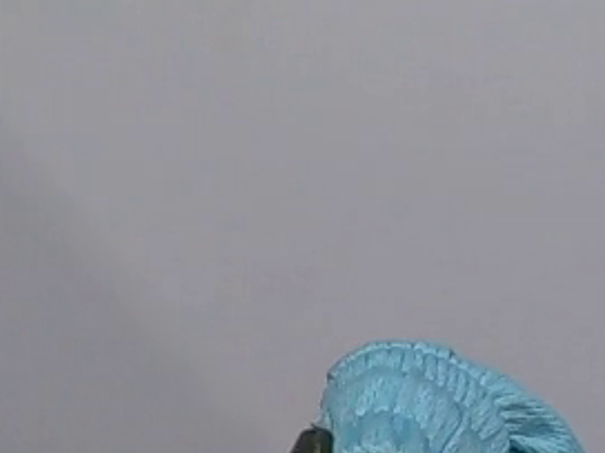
Input: I want to know how far the spot at (185, 58) is from the camera.
(A) 24 inches
(B) 38 inches
Output: A
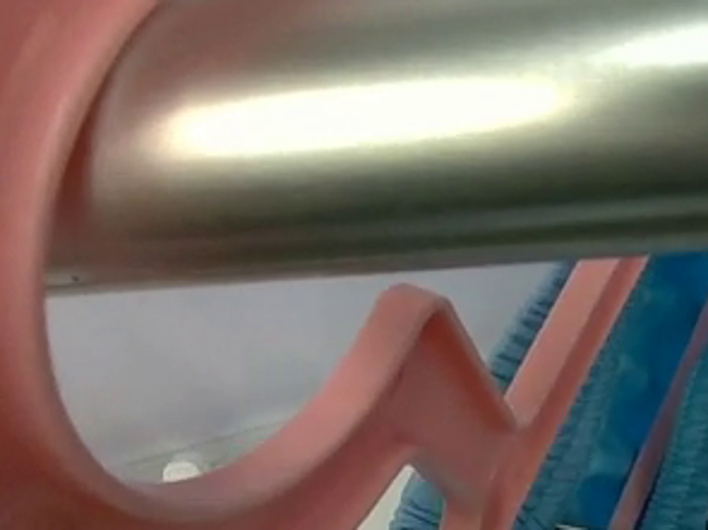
Input: I want to know how far the spot at (498, 219) is from the camera.
(A) 3 inches
(B) 1 inch
Output: A
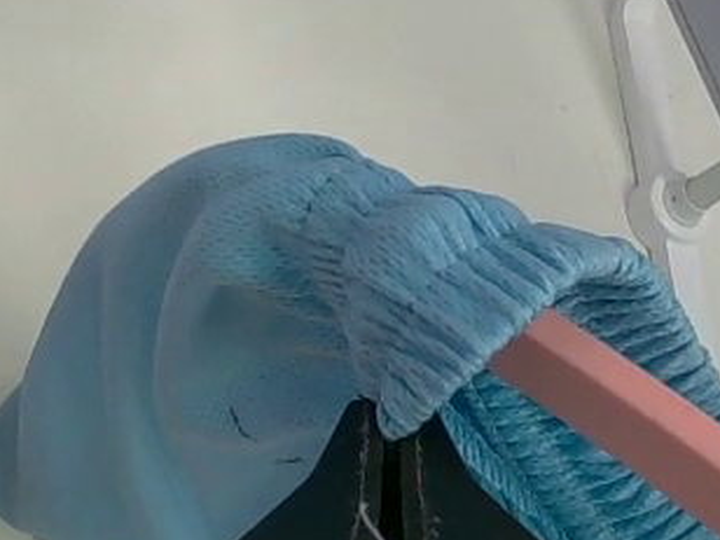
Input: I want to know how far the spot at (534, 26) is from the camera.
(A) 27 inches
(B) 13 inches
(C) 112 inches
(D) 55 inches
Output: A
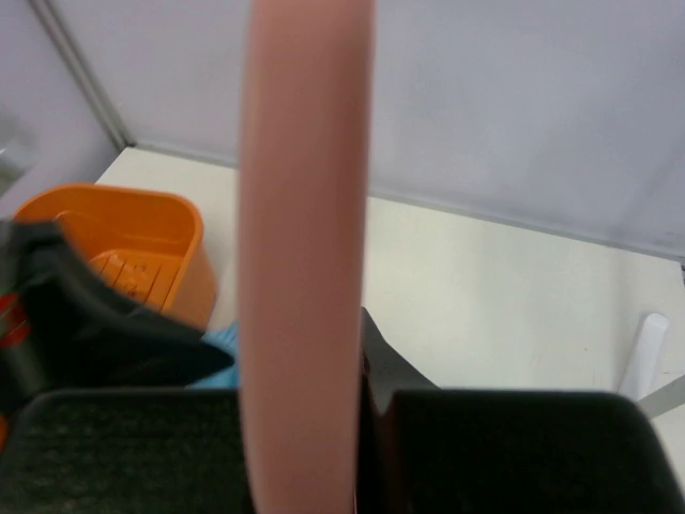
Input: I want to know how far the spot at (651, 378) is from the camera.
(A) 35 inches
(B) 23 inches
Output: B
